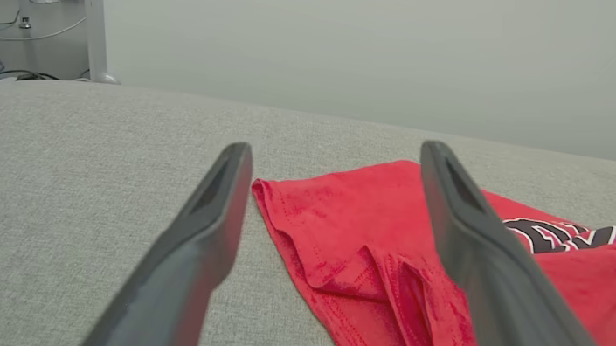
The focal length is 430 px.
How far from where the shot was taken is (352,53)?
2.208 ft

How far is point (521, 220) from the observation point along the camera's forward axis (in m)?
0.323

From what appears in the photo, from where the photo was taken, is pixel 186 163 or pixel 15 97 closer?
pixel 186 163

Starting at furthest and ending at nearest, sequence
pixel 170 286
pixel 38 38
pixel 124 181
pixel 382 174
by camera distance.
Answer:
1. pixel 38 38
2. pixel 382 174
3. pixel 124 181
4. pixel 170 286

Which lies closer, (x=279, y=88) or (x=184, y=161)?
(x=184, y=161)

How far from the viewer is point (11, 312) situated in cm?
23.0

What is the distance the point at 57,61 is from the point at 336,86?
1000 mm

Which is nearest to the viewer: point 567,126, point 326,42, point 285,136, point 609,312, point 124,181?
point 609,312

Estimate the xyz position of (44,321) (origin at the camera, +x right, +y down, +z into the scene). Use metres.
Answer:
(-0.136, 0.076, 0.229)

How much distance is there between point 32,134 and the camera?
0.359m

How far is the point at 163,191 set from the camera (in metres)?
0.318

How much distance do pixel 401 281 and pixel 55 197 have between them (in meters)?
0.239

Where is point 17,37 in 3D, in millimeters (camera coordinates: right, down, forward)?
(-952, -445, 1359)

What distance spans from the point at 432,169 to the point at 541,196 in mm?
357

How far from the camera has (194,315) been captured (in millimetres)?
75

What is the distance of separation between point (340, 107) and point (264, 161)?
38.8cm

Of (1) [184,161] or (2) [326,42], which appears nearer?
(1) [184,161]

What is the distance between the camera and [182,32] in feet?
2.185

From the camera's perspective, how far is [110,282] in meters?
0.252

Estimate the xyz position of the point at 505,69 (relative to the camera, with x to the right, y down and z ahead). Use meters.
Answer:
(0.324, -0.170, 0.677)

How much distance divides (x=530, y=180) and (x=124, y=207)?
0.370 meters

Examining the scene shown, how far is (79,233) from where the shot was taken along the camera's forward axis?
27.6 cm
